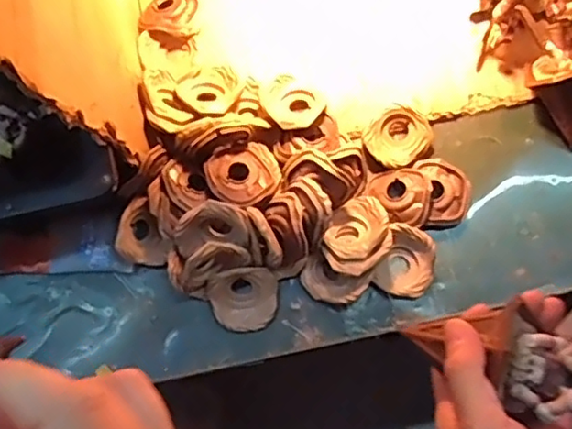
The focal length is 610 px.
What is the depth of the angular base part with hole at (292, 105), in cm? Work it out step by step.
Edge pixels: (271, 81), (313, 123)
Real size ~ 4.6 cm
Apparent size = sqrt((313 - 271)**2 + (123 - 81)**2) = 59 px
Depth = focal length * real size / apparent size = 610 * 4.6 / 59 = 47.6 cm
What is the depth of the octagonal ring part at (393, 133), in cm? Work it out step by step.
Edge pixels: (375, 160), (425, 118)
Real size ~ 5.1 cm
Apparent size = sqrt((425 - 375)**2 + (160 - 118)**2) = 65 px
Depth = focal length * real size / apparent size = 610 * 5.1 / 65 = 47.9 cm
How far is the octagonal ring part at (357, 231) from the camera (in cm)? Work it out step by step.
Edge pixels: (358, 197), (358, 276)
Real size ~ 5.9 cm
Apparent size = 276 - 197 = 79 px
Depth = focal length * real size / apparent size = 610 * 5.9 / 79 = 45.6 cm
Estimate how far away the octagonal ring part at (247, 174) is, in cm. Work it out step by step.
Edge pixels: (204, 174), (281, 174)
Real size ~ 5.7 cm
Apparent size = 281 - 204 = 77 px
Depth = focal length * real size / apparent size = 610 * 5.7 / 77 = 45.2 cm
